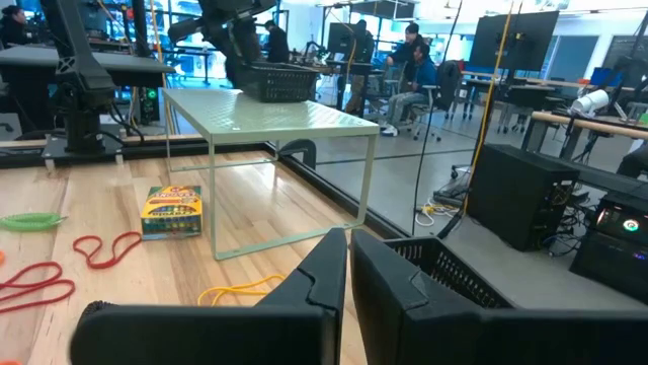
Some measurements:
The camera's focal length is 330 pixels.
Please say distance from gripper finger tip until the box seen at (172, 212).
roughly 15.0 in
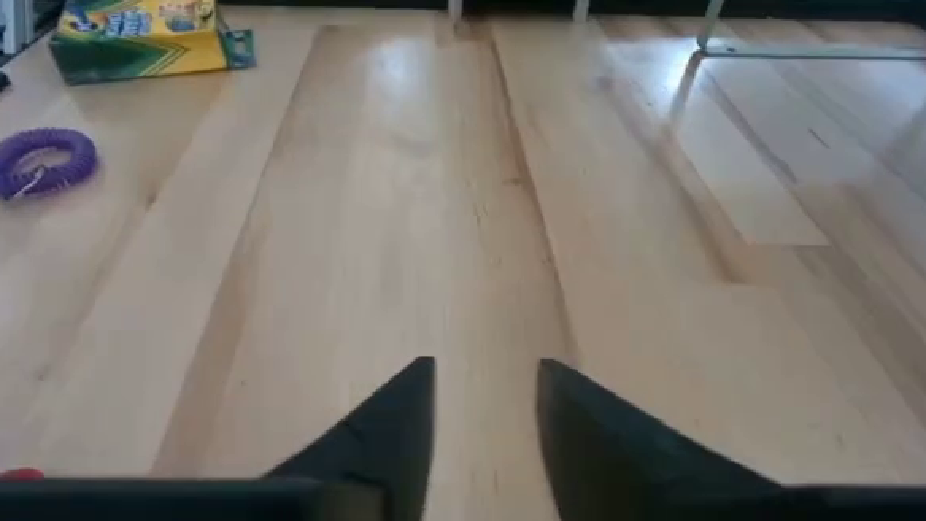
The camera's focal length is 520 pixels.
Please say distance from gripper finger tip until the yellow-and-green crayon box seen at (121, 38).
roughly 13.7 in
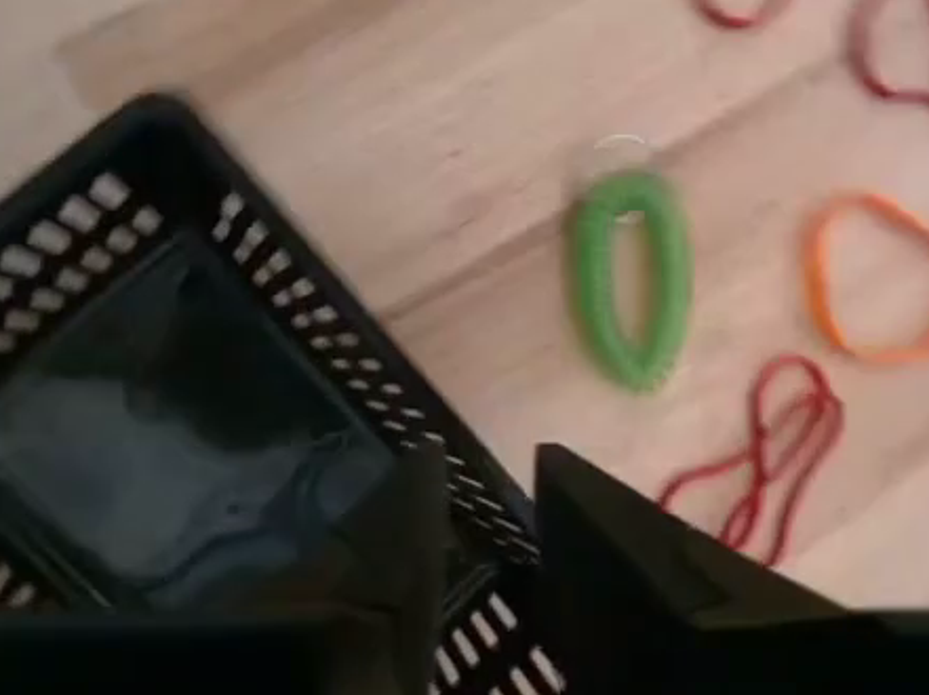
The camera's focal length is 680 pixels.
Please say distance from gripper finger tip until the green coil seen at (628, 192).
roughly 4.6 in
